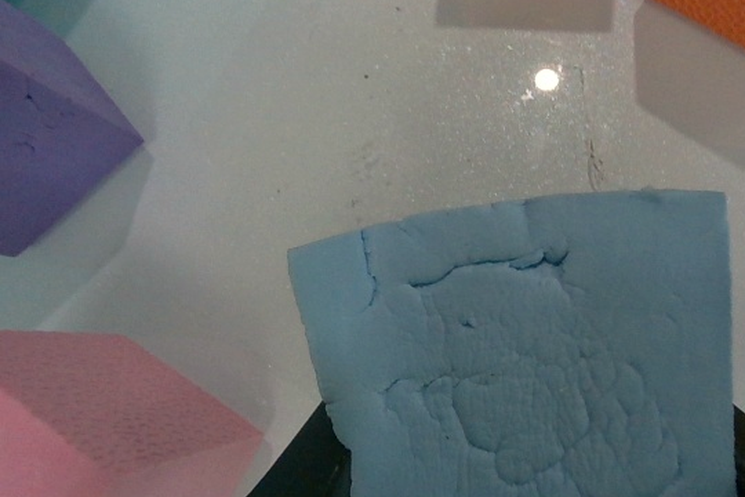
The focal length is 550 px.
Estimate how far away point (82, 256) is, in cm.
19.9
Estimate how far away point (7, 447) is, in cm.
11.2
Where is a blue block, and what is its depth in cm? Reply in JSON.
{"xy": [522, 362], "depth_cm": 7.0}
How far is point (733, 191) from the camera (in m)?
0.17
